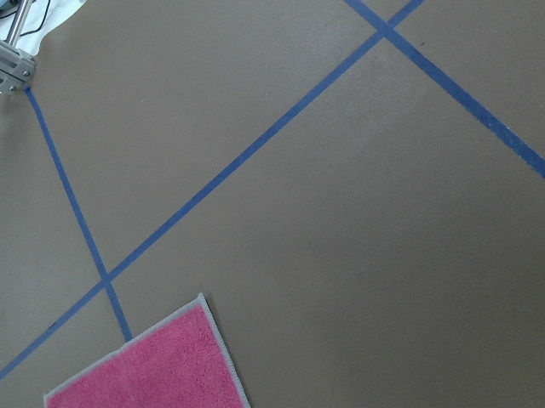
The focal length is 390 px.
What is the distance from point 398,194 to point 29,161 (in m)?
0.51

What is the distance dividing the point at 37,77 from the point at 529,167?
65.6 cm

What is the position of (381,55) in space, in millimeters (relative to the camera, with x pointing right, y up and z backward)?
(101, 137, -365)

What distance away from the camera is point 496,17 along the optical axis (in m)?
0.33

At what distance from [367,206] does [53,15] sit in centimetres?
80.2

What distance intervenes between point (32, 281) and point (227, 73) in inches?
14.26

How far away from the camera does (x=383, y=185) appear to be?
337mm

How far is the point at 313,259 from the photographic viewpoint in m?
0.35

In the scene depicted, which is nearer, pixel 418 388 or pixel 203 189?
pixel 418 388

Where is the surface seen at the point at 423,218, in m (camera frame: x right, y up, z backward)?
(0.122, -0.013, -0.317)

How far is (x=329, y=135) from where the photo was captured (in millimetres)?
369

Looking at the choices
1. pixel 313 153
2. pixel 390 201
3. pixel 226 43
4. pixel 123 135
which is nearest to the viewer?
pixel 390 201

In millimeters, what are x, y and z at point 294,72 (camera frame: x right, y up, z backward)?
(22, 133, -402)

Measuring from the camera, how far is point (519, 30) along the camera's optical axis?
0.32m

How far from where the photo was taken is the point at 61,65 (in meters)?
0.58

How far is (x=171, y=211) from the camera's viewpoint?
0.43m

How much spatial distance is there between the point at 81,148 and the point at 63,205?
0.257 feet

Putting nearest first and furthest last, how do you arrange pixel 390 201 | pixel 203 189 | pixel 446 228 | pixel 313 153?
pixel 446 228
pixel 390 201
pixel 313 153
pixel 203 189

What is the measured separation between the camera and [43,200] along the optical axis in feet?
1.74

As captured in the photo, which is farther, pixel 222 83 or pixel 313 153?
pixel 222 83

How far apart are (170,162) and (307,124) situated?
0.546 ft

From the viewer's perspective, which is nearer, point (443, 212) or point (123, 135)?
point (443, 212)

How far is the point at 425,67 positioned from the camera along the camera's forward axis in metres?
0.34
